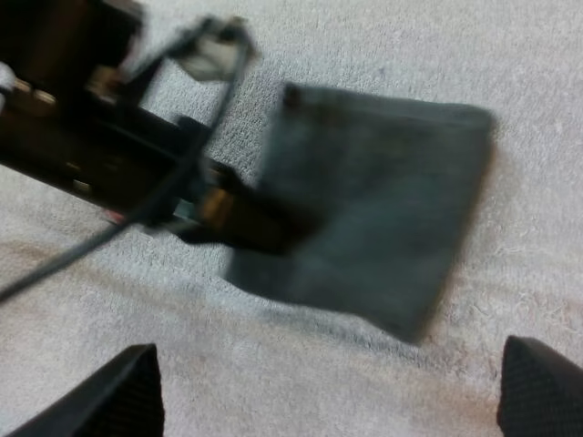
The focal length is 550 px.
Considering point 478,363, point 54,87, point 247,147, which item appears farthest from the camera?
point 247,147

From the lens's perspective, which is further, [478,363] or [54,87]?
[478,363]

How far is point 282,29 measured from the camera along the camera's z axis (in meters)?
0.462

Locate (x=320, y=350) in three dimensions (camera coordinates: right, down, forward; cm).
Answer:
(1.5, 8.2, 36.9)

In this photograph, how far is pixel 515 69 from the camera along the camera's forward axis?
1.230ft

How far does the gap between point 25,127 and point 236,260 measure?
0.610 ft

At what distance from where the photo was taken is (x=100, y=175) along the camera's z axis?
28.6 cm

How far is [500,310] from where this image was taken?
0.333 m

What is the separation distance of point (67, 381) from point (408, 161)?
316 mm

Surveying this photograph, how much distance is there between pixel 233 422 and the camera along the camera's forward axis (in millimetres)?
378

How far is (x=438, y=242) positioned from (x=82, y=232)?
1.015ft

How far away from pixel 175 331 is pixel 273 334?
8.2 cm

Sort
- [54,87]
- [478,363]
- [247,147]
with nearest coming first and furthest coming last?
[54,87]
[478,363]
[247,147]

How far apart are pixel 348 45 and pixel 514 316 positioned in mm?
236

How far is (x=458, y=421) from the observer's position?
12.74 inches

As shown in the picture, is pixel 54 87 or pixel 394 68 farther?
pixel 394 68

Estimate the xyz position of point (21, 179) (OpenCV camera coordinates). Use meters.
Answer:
(-0.265, -0.045, 0.536)

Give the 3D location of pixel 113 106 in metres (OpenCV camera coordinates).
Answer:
(-0.092, -0.061, 0.280)

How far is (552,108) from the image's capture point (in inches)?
14.09

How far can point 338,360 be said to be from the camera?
1.187 feet

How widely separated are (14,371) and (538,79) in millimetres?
467

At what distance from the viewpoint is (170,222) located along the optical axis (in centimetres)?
31.5
